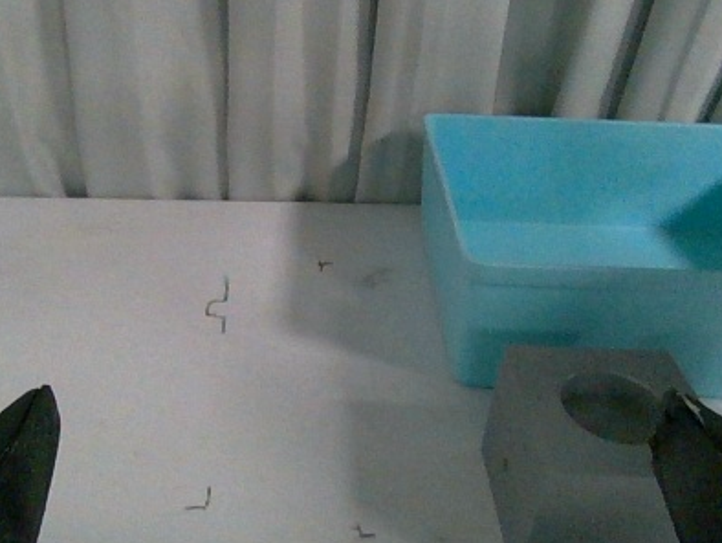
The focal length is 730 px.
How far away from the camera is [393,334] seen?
537mm

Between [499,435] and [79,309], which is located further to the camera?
[79,309]

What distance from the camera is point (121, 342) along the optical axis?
19.99 inches

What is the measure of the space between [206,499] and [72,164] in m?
0.384

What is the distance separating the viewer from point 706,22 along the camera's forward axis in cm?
61.7

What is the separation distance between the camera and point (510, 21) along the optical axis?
0.606 m

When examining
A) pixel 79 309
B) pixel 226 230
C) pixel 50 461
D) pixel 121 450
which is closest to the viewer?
pixel 50 461

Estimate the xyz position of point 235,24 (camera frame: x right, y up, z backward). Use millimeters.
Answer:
(-100, 198, -572)

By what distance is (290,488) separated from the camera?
414 millimetres

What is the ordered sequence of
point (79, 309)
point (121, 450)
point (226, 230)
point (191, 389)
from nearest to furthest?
point (121, 450) → point (191, 389) → point (79, 309) → point (226, 230)

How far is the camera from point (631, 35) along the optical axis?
2.087ft

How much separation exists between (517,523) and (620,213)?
38.3cm

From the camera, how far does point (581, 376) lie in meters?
0.391

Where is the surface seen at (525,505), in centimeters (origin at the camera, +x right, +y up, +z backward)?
(7.8, -11.2, -36.7)

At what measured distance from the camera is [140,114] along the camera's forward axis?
611 millimetres

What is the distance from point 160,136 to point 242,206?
0.101m

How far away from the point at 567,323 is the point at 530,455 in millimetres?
125

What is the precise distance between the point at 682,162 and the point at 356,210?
0.927ft

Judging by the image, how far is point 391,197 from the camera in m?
0.695

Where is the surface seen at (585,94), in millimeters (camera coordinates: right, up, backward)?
(190, 152, -645)

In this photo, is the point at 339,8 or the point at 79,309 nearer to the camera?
the point at 79,309

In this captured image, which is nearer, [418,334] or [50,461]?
[50,461]

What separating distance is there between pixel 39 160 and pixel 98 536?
39.1 centimetres
